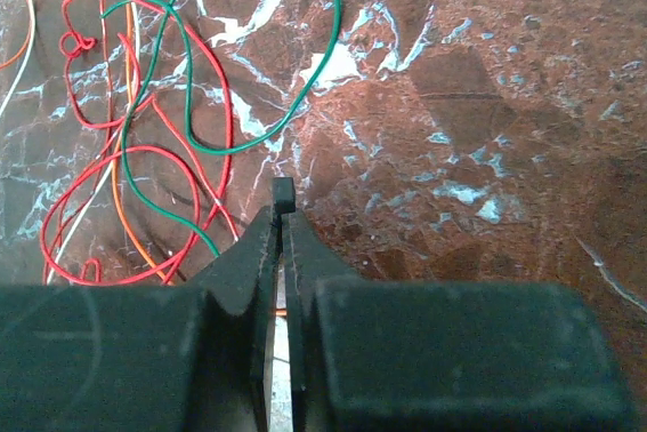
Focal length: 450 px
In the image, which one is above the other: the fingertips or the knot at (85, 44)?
The knot at (85, 44).

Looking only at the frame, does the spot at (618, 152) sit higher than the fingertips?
Yes.

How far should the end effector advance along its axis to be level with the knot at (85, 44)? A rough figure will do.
Approx. 121 millimetres.

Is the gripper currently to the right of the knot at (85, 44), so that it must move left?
yes

